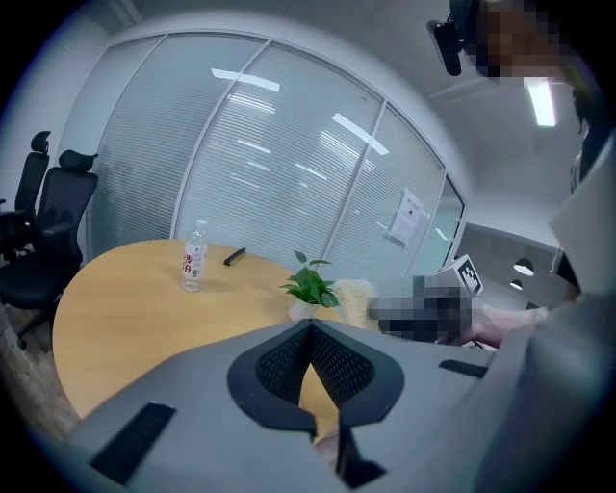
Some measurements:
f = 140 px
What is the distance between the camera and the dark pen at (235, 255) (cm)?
73.5 cm.
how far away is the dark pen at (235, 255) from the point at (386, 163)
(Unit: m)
1.327 m.
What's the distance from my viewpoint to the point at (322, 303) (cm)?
44.5 cm.
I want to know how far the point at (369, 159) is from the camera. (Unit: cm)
100.1 cm.
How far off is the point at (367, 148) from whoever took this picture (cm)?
97.5 cm.
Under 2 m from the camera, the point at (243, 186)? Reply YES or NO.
YES.
